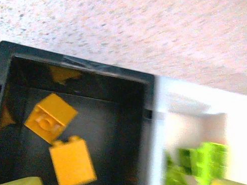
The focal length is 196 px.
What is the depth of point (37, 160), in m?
0.197
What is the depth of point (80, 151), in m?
0.179
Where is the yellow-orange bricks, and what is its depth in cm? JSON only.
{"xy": [72, 163], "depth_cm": 17.5}
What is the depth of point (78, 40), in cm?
23.0
